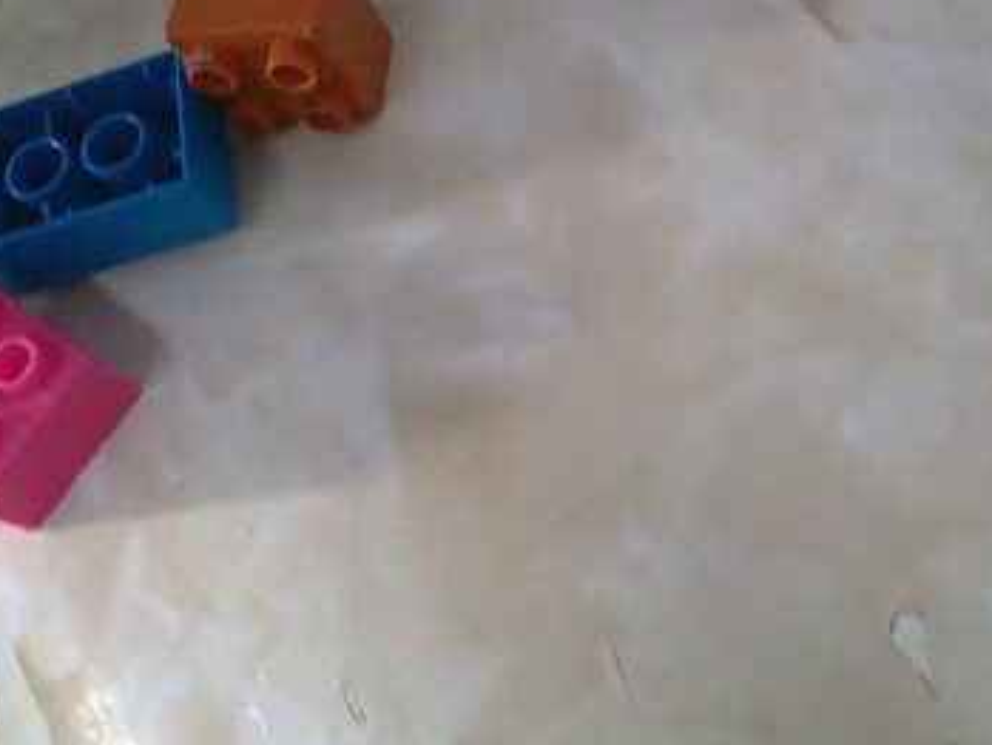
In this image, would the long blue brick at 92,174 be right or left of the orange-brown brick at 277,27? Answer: Left
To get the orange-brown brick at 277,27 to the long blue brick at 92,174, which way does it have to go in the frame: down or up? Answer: Down
